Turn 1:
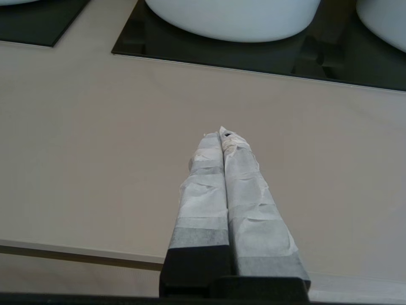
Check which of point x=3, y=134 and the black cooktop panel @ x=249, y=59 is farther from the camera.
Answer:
the black cooktop panel @ x=249, y=59
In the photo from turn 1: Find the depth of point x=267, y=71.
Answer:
approximately 37.9 centimeters
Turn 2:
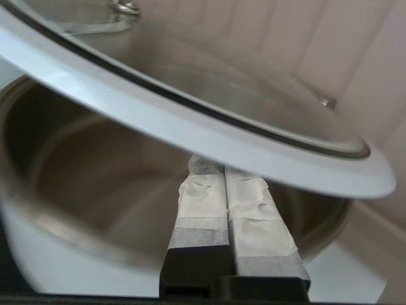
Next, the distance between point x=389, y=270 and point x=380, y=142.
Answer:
approximately 15.1 centimeters
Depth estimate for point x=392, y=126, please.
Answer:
approximately 32.6 centimeters
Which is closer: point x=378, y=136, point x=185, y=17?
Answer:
point x=378, y=136
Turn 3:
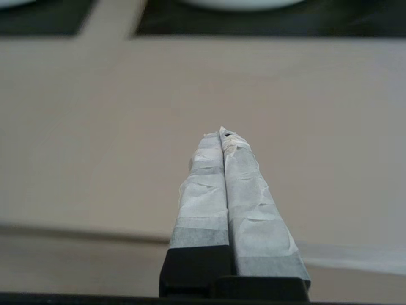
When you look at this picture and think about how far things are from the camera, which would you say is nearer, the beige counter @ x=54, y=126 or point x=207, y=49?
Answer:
the beige counter @ x=54, y=126
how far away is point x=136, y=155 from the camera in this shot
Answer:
approximately 27.7 centimeters
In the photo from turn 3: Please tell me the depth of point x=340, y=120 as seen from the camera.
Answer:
approximately 28.7 centimeters
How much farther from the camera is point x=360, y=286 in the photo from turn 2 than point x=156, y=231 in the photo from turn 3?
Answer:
5.1 centimeters
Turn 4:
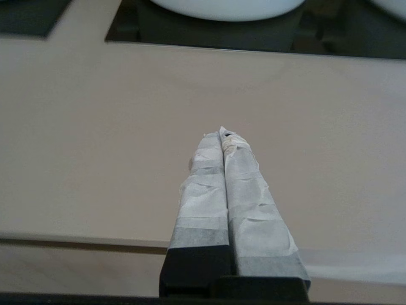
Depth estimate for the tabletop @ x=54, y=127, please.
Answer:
approximately 28.5 centimeters
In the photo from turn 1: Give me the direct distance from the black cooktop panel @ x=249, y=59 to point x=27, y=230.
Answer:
approximately 33.7 centimeters
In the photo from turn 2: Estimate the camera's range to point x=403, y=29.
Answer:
approximately 30.1 centimeters
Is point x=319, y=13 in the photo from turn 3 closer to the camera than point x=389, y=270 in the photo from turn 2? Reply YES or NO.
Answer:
NO
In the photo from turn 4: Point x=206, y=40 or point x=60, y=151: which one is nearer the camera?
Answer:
point x=60, y=151
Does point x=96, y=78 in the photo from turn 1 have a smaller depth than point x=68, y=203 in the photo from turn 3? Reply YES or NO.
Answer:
NO
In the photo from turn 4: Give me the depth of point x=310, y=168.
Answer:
approximately 26.8 centimeters
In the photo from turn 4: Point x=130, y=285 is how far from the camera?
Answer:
approximately 21.3 centimeters
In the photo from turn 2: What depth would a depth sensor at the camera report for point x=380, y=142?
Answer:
approximately 34.1 centimeters
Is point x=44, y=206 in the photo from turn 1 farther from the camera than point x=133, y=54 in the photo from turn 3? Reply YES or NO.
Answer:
NO
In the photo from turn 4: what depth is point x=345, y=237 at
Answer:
approximately 23.1 centimeters
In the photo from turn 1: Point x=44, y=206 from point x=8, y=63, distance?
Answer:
approximately 22.9 centimeters
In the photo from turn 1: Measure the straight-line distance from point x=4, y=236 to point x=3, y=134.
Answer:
approximately 11.8 centimeters
